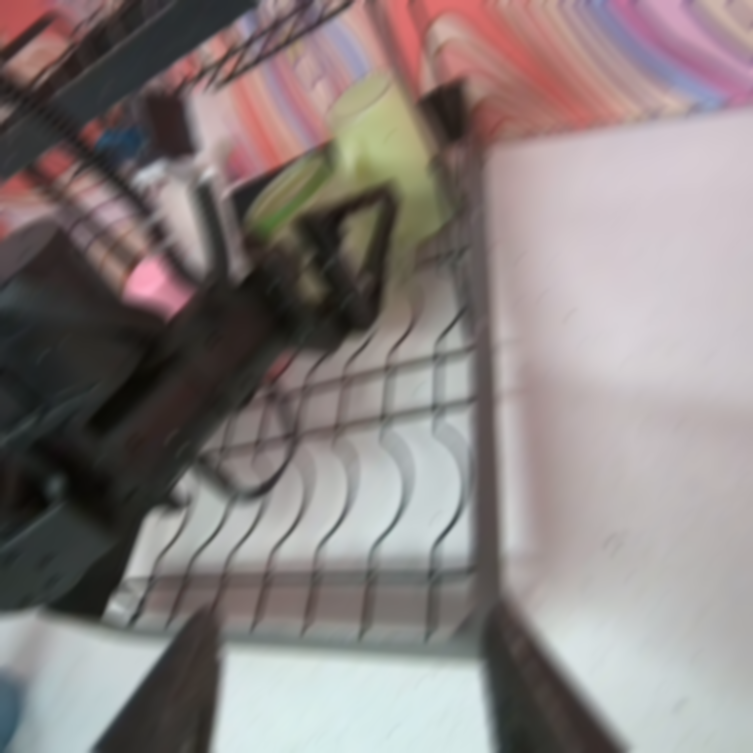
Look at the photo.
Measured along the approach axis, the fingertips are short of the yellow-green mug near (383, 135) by 12.6 inches.
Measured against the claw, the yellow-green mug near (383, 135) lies right.
